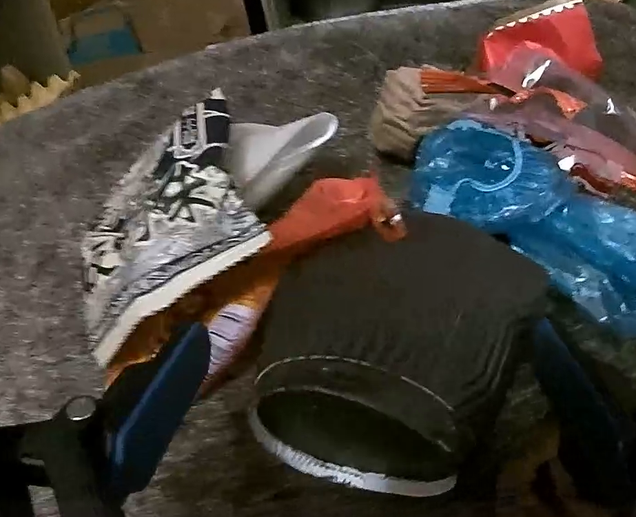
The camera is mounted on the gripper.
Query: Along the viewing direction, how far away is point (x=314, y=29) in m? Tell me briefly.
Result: Roughly 0.319 metres from the viewpoint.
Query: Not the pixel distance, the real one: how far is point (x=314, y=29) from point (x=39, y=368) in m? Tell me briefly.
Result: Roughly 0.314 metres.
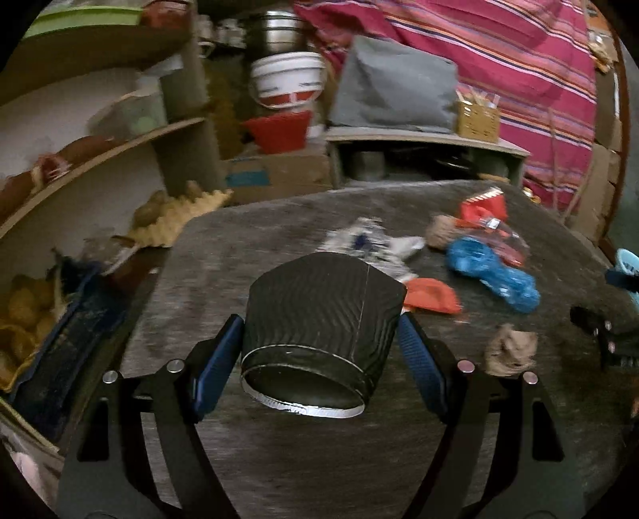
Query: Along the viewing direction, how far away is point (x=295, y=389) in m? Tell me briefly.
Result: Roughly 0.092 metres from the viewpoint.
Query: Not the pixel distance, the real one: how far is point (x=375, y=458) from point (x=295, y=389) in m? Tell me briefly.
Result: Roughly 0.107 metres.
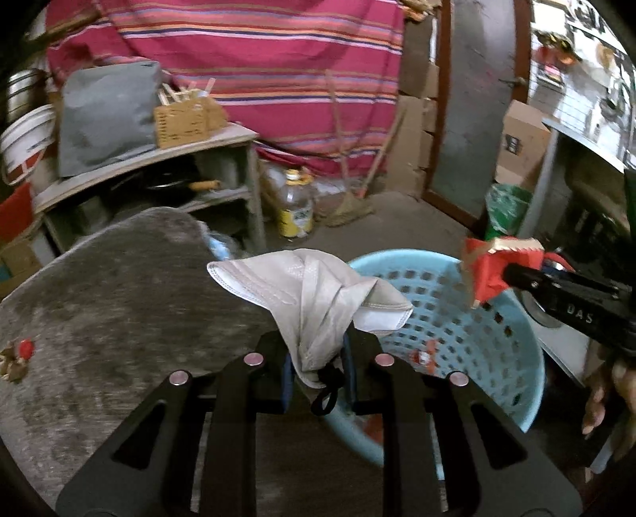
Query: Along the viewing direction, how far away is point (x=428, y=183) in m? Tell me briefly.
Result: Roughly 1.493 metres from the viewpoint.
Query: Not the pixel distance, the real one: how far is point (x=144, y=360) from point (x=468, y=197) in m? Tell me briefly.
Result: Roughly 1.629 metres.
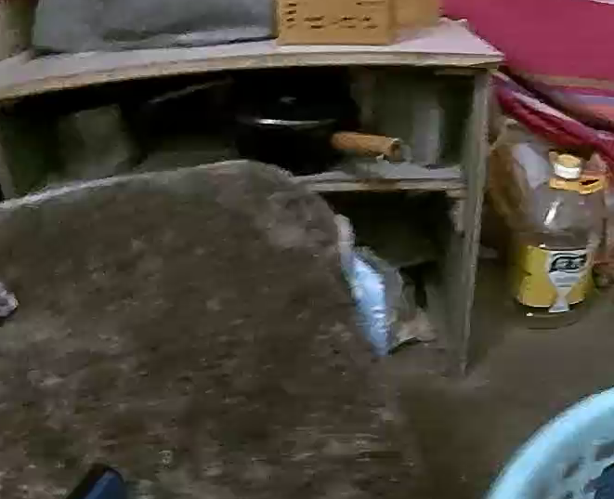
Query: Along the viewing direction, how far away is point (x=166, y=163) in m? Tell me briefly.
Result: Roughly 0.947 metres from the viewpoint.
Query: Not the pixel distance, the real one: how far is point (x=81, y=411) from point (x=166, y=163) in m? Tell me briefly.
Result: Roughly 0.740 metres.
